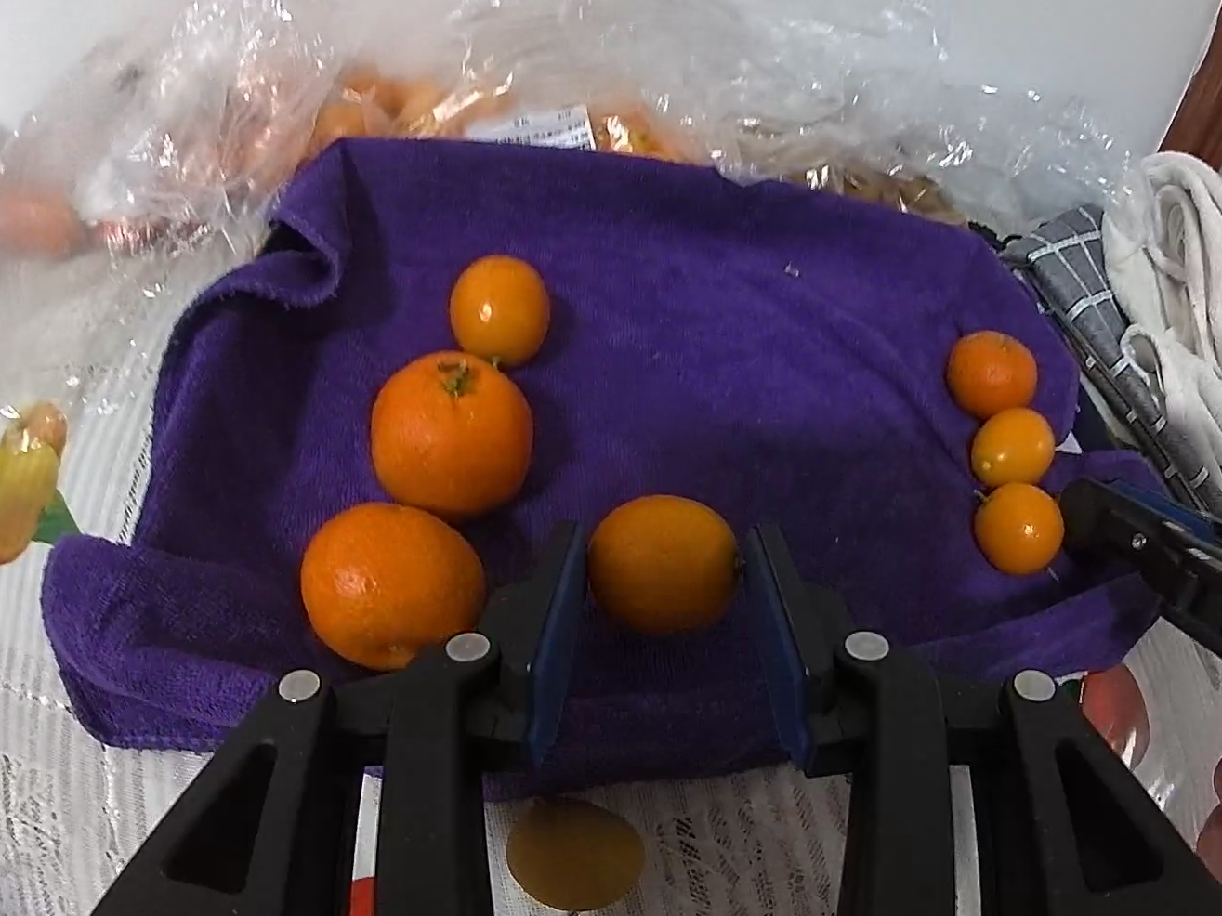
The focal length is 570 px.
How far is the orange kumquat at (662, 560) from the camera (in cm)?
12.7
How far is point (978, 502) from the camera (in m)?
0.189
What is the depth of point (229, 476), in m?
0.111
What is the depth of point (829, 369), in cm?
21.6
